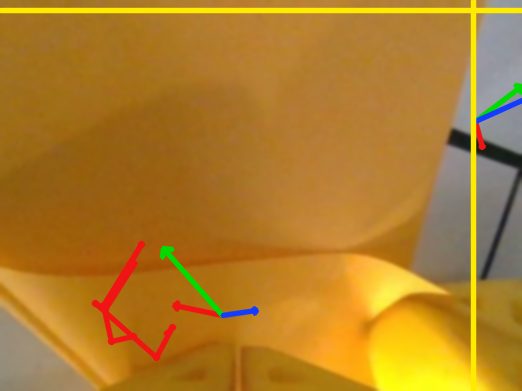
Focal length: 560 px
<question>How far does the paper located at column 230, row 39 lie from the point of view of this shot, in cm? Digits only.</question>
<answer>8.6</answer>
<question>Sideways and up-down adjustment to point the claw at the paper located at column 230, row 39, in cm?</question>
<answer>0.1 left / 5.2 up</answer>
